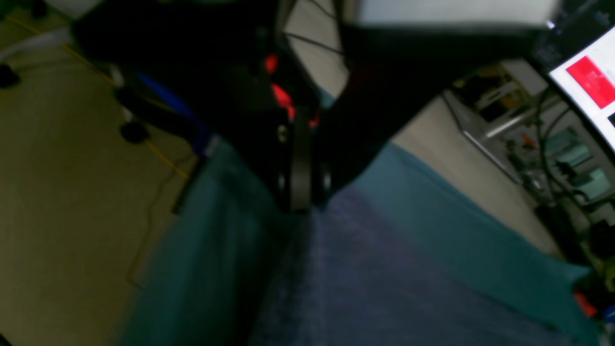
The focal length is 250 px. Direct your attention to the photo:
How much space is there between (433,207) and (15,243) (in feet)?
3.11

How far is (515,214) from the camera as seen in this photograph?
0.49 meters

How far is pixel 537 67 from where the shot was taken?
0.61 meters

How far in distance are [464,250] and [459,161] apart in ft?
0.86

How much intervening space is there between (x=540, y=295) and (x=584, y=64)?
1.786 feet

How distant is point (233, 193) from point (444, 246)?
218mm

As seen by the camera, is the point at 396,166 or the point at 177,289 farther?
the point at 396,166

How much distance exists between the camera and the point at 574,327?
351 mm

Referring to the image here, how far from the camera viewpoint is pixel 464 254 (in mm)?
266

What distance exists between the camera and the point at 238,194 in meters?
0.14

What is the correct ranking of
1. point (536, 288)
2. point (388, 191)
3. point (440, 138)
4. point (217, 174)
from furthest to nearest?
point (440, 138) → point (536, 288) → point (388, 191) → point (217, 174)

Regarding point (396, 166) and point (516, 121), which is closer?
point (396, 166)

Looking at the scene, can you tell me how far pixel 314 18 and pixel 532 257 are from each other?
525 millimetres

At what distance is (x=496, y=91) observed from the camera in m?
0.97

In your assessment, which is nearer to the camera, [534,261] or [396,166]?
[396,166]

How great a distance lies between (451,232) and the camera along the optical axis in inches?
11.00

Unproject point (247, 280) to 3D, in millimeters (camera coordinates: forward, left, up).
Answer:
(121, 28, -51)

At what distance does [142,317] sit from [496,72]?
4.643 ft

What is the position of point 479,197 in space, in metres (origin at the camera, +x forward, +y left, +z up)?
(0.417, -0.280, -0.039)

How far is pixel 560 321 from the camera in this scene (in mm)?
325

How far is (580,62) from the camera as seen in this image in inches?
21.42

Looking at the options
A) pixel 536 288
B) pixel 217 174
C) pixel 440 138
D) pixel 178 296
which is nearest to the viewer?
pixel 178 296

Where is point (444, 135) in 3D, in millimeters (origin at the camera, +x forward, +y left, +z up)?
(537, -292, 79)
